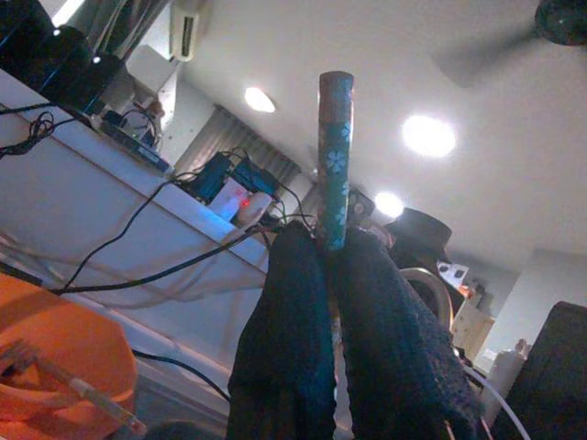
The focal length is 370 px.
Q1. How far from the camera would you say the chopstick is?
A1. approximately 8.5 centimetres

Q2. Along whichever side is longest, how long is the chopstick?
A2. approximately 4.1 centimetres

